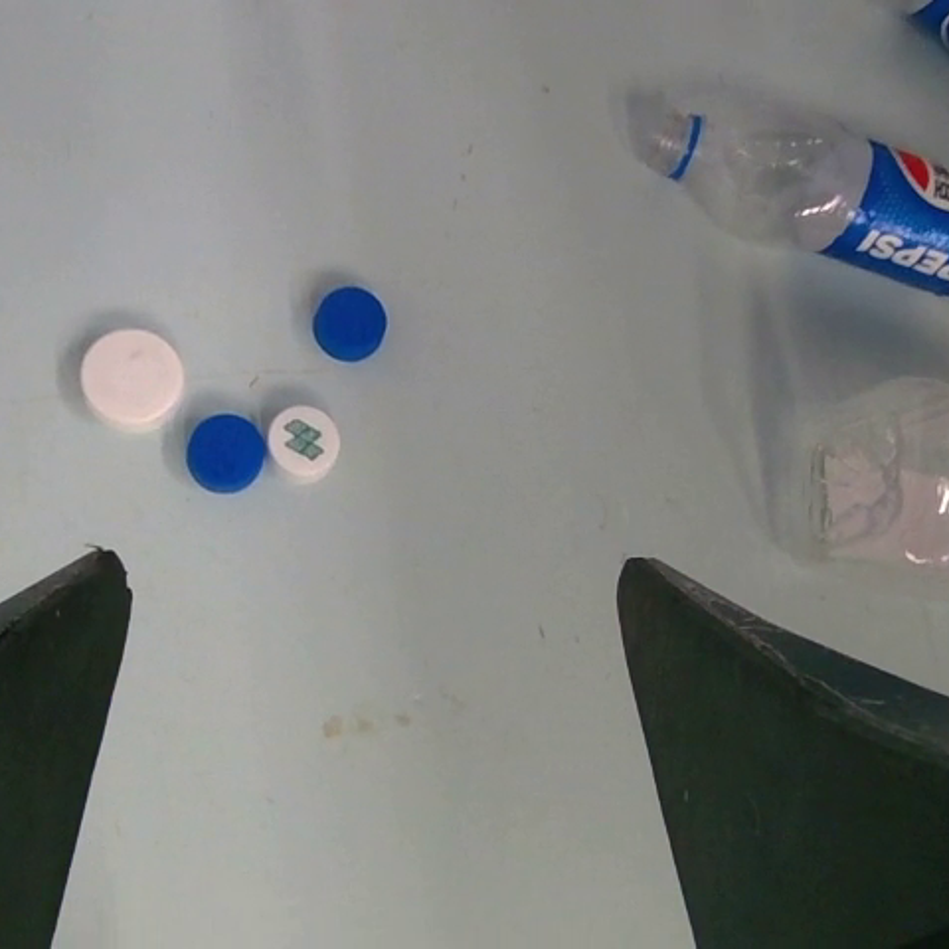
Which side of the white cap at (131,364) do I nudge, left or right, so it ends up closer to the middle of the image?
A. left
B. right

A. left

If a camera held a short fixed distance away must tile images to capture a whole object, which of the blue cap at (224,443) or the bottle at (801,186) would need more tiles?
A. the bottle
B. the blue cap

A. the bottle

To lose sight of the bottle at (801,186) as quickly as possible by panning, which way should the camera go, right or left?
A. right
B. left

B. left

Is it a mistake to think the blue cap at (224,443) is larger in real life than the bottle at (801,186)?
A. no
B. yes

B. yes

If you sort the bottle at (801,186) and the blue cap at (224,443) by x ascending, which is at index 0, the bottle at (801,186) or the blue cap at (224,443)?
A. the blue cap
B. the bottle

A. the blue cap

